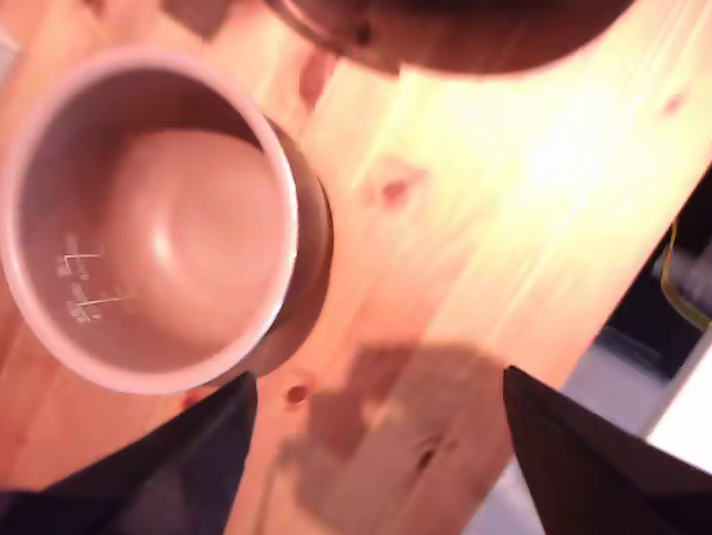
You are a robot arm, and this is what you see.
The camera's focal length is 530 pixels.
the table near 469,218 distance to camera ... 14 in
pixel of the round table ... Not in the image
